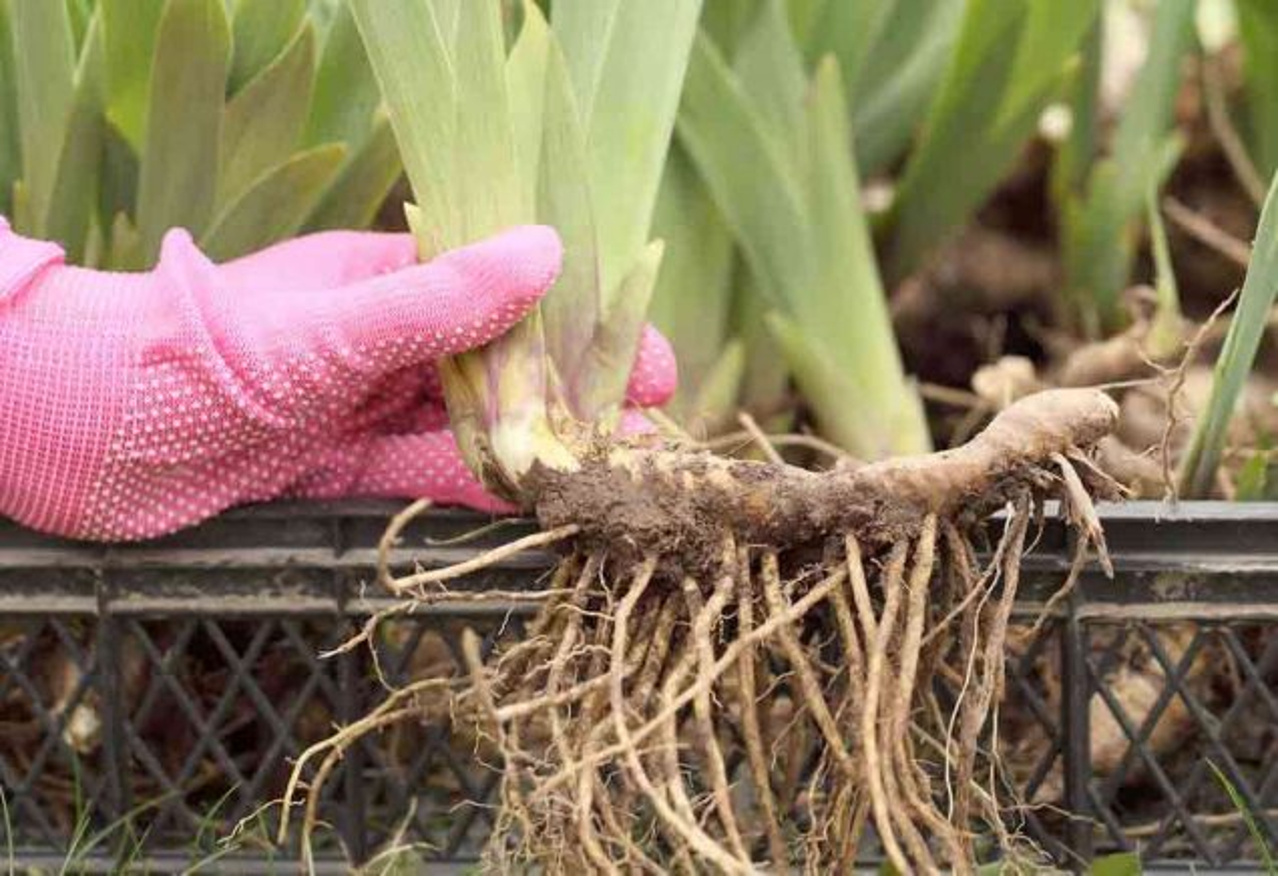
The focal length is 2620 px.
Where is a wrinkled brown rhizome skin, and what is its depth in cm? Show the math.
Pixel: (806, 499)
Opposite edges: (541, 523), (1112, 426)
Size in the image = √((1112 − 541)² + (523 − 426)²) = 579 px
Real size ≈ 12.6 cm
Depth = focal length × real size / size in the image = 2620 × 12.6 / 579 = 57.0 cm
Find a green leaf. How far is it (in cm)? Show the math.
Pixel: (853, 284)
Opposite edges: (820, 67), (881, 457)
Size in the image = √((881 − 820)² + (457 − 67)²) = 395 px
Real size ≈ 11.3 cm
Depth = focal length × real size / size in the image = 2620 × 11.3 / 395 = 75.0 cm
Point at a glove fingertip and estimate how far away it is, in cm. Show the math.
Pixel: (654, 370)
Opposite edges: (650, 406), (658, 332)
Size in the image = √((658 − 650)² + (406 − 332)²) = 74 px
Real size ≈ 1.8 cm
Depth = focal length × real size / size in the image = 2620 × 1.8 / 74 = 63.7 cm
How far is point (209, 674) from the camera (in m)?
0.699
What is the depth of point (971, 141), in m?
0.783
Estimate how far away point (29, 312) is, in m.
0.594
